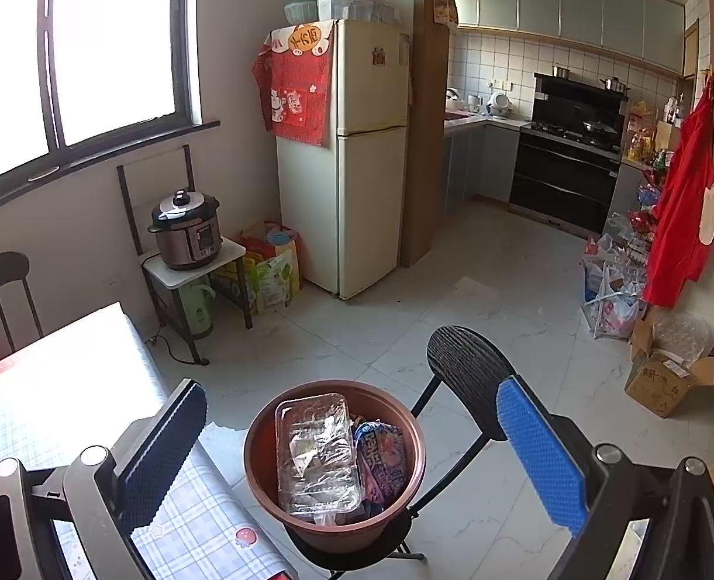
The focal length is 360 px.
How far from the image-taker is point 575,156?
2.402m

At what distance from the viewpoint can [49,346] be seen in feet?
1.788

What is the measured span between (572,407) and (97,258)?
7.204 feet

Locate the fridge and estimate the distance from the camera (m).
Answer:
(346, 151), 1.447 m

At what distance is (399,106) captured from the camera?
158.0 cm

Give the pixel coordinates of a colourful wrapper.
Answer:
[381, 458]

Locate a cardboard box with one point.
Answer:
(662, 385)

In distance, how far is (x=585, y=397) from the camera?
136.1 cm

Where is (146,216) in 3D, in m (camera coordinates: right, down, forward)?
(-0.964, -0.330, 1.425)

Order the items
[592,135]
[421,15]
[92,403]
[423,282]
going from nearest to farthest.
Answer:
[92,403]
[421,15]
[423,282]
[592,135]

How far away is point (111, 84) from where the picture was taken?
1.138 meters

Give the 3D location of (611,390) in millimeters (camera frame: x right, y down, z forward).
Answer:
(1230, 495, 1372)

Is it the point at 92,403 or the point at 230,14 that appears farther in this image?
the point at 230,14

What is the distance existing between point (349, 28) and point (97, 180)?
3.952ft

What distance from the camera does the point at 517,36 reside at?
2.496 m

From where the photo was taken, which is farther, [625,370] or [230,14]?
[625,370]

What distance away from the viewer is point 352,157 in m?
1.487

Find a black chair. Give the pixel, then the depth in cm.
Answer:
(469, 373), 57.6 cm

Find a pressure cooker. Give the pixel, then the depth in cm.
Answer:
(188,230), 123.9 cm

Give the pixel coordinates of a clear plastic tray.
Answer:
[320,455]

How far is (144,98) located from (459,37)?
122.46 inches

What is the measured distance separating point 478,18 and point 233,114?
2.525 metres

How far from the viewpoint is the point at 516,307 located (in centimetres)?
191.0
